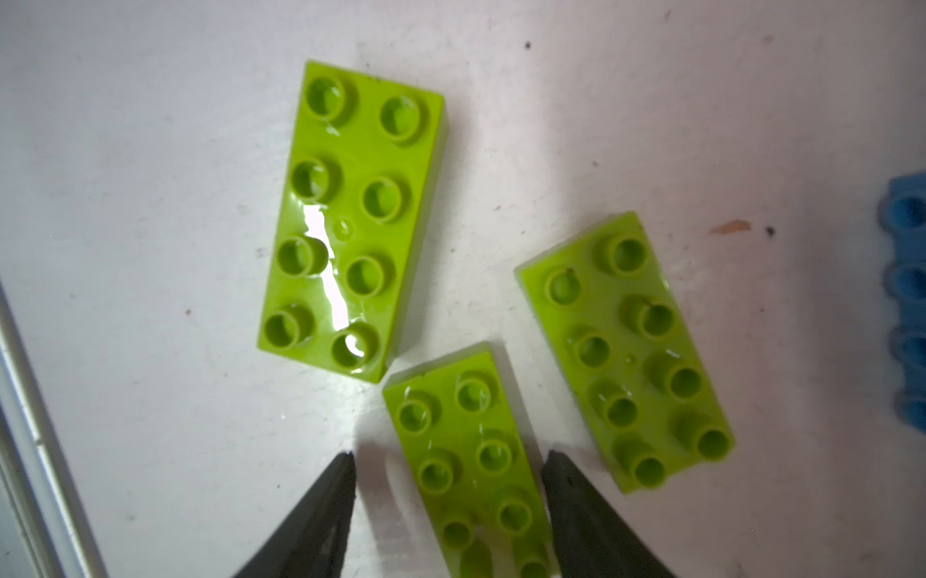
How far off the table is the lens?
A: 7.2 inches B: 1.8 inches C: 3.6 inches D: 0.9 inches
C
